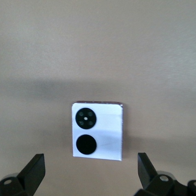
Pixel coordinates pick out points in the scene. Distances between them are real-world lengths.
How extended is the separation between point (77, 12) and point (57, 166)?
0.808 ft

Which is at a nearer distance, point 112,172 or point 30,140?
point 112,172

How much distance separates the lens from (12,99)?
0.268m

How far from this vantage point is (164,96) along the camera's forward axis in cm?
21.9

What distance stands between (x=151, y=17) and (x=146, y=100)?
0.371 feet

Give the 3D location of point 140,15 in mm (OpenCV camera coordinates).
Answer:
(58, -113, 213)

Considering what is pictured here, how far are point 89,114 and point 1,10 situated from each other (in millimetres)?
215

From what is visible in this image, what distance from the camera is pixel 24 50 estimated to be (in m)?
0.252

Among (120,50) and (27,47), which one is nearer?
(120,50)

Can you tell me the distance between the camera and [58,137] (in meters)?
0.260

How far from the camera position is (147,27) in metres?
0.213

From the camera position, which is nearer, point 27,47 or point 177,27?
point 177,27

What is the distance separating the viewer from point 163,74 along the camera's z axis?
8.50 inches

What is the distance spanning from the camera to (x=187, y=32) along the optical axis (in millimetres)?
204

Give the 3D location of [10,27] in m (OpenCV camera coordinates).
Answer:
(-0.139, -0.112, 0.252)

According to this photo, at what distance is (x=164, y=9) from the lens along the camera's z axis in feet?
0.677

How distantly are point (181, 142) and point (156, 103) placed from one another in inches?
2.66
